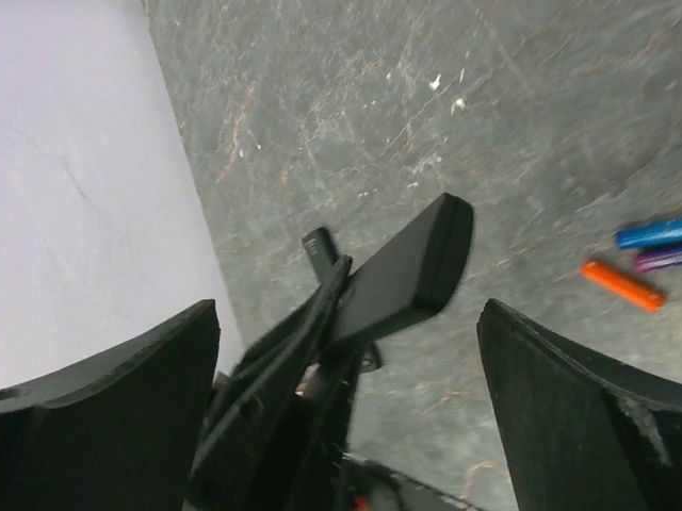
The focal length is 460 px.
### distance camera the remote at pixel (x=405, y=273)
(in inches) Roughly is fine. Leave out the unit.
5

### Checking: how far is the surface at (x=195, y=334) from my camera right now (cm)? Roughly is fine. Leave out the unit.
12

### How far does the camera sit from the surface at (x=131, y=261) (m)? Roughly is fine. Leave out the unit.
0.73

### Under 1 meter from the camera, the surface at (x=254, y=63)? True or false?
true

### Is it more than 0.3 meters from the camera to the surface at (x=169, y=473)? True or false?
false

